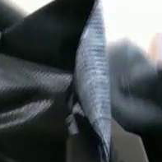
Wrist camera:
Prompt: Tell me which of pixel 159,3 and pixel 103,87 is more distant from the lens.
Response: pixel 159,3

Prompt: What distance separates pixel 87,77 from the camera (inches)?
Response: 5 inches

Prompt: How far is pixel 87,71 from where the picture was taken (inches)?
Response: 5 inches

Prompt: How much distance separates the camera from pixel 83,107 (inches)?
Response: 5 inches

